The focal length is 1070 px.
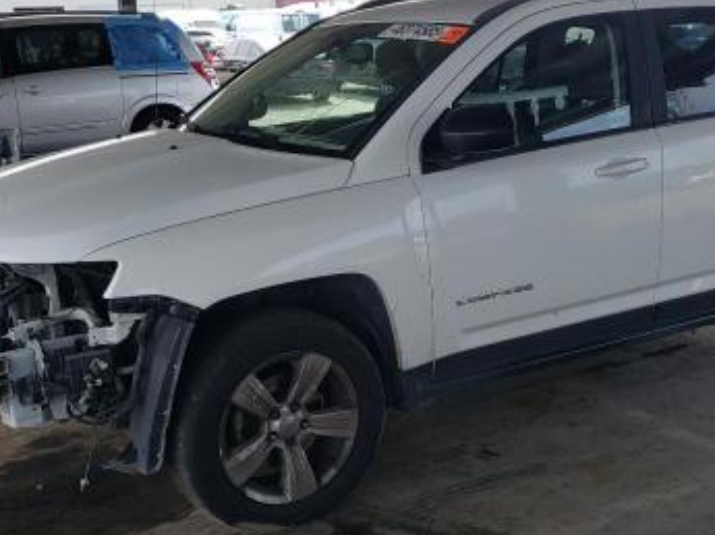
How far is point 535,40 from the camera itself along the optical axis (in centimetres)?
431

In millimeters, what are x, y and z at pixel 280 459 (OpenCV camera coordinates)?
(-279, 699, 3891)

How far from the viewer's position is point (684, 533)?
3.82 metres

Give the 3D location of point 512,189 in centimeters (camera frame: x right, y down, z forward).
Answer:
(60, -30, 411)

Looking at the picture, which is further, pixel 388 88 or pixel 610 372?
pixel 610 372

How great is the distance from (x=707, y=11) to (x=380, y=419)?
2.43 metres

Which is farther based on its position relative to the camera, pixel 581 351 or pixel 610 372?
pixel 610 372

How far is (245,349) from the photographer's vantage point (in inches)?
144

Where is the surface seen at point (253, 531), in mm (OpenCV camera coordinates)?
(-384, 981, 3965)

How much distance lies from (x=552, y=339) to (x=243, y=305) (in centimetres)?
137

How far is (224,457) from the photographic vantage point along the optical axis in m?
3.77

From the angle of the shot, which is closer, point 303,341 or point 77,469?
point 303,341

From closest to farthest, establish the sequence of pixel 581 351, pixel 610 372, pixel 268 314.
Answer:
pixel 268 314
pixel 581 351
pixel 610 372

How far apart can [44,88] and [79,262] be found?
8954 millimetres

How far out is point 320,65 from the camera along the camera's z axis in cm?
475

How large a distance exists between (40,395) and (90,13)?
9635mm

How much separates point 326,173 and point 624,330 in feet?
5.22

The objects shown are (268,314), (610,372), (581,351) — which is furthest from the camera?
(610,372)

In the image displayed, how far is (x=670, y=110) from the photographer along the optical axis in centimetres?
461

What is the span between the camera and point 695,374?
543 cm

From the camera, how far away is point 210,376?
3614 mm

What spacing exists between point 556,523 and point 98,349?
1.77 meters

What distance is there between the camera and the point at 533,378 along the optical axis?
5.46m
